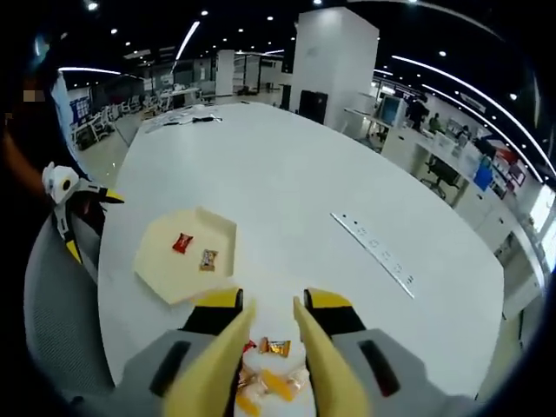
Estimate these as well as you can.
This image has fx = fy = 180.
Prompt: Hey, which is nearer the camera, the spot at (190,112) or the spot at (255,260)?
Response: spot at (255,260)

Prompt: Does the spot at (346,240) lie farther from the camera than the spot at (396,284)?
Response: Yes.

Prompt: Which one's further back, the spot at (229,203) or the spot at (286,121)?
Response: spot at (286,121)

Prompt: I'd like the distance from the camera to the spot at (264,291). Use inches. Just the number.
Response: 11.4

Prompt: What is the direct line distance between the spot at (255,260) and the spot at (229,203)? Use inches. Just the number.
Response: 7.0

Prompt: how far between the spot at (190,112) and the spot at (286,121)
Use inches. Just the number.
Response: 30.5

